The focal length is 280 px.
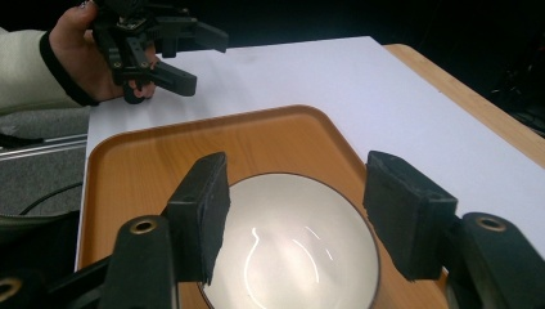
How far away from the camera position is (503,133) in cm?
40.9

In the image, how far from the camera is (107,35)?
10.45 inches

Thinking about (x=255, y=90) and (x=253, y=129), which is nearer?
(x=253, y=129)

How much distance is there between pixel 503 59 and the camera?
4.161ft

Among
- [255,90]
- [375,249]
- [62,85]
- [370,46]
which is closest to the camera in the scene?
[375,249]

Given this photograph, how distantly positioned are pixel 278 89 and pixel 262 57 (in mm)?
97

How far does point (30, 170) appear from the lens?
1.01 meters

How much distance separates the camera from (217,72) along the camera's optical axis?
42.7cm

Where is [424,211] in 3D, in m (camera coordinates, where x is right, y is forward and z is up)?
(0.037, 0.067, -0.014)

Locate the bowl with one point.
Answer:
(296,251)

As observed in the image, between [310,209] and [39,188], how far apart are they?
3.682 feet

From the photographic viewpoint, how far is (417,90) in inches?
17.36

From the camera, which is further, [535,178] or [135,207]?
[535,178]

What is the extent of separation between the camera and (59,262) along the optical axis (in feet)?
0.94

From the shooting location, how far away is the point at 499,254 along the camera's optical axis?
53mm

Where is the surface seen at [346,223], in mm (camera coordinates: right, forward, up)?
(53, 198, -49)

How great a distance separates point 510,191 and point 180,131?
37.7 centimetres

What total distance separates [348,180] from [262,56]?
0.926 feet
